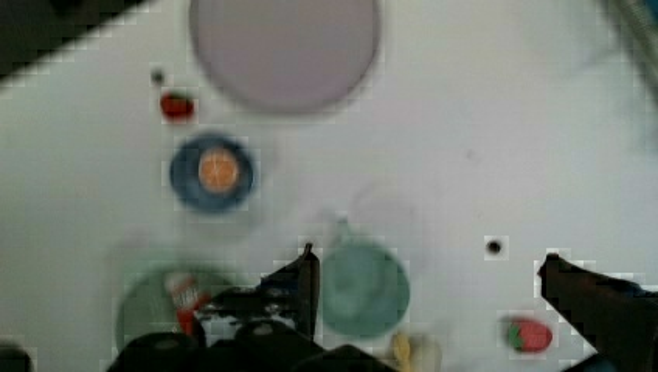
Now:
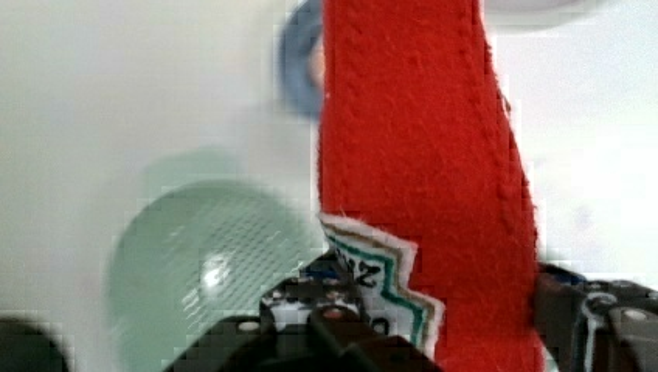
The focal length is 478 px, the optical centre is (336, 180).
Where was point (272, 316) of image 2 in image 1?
on the gripper
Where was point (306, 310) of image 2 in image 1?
on the gripper
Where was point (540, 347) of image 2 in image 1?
moved
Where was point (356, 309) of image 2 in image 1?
on the gripper
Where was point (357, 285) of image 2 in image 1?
on the gripper
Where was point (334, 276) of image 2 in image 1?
on the gripper
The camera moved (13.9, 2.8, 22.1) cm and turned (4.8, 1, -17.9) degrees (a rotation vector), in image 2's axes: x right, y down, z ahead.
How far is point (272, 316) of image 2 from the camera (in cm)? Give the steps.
In image 1: it moves with the camera, so can't triangulate
Depth ≈ 11.1 cm
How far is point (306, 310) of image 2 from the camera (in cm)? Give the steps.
In image 1: it moves with the camera, so can't triangulate
Depth ≈ 11.2 cm
